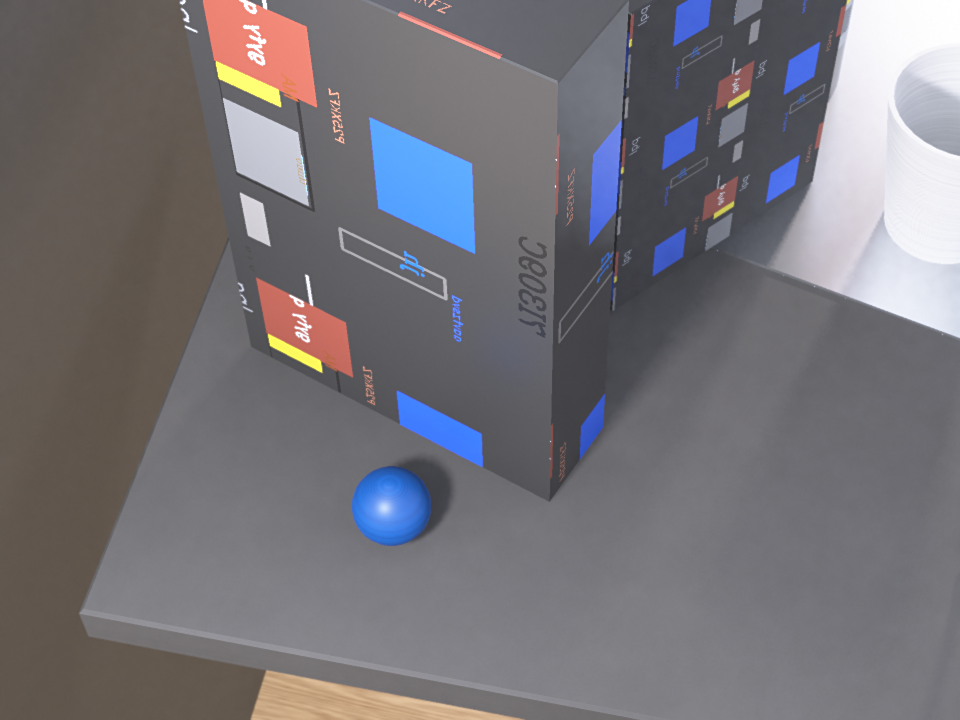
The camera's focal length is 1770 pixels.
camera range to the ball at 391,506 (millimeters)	866
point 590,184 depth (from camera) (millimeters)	751
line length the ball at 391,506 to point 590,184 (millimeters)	206
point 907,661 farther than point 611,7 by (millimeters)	157
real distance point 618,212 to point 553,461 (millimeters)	135
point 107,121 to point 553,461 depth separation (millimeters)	223
